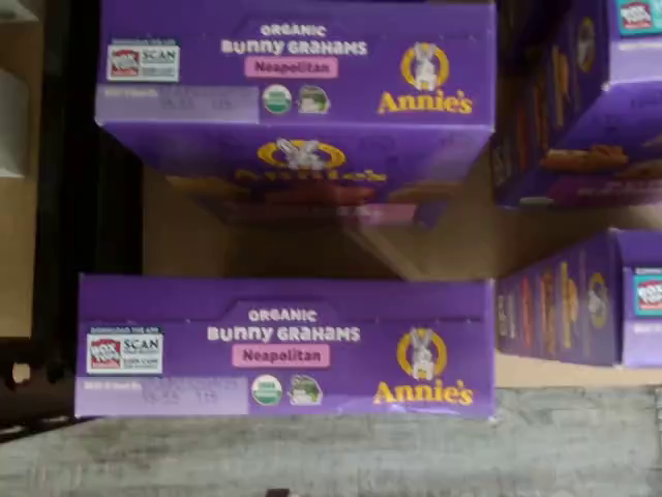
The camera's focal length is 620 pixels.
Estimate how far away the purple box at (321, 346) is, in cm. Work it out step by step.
Physical size ~ 13.5 cm
Edge pixels: (78, 346), (493, 346)
Size in the image = 493 - 78 = 415 px
Distance = focal length * physical size / size in the image = 620 * 13.5 / 415 = 20.2 cm
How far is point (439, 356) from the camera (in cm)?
19.9
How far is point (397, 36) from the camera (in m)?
0.212
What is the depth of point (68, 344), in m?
0.325
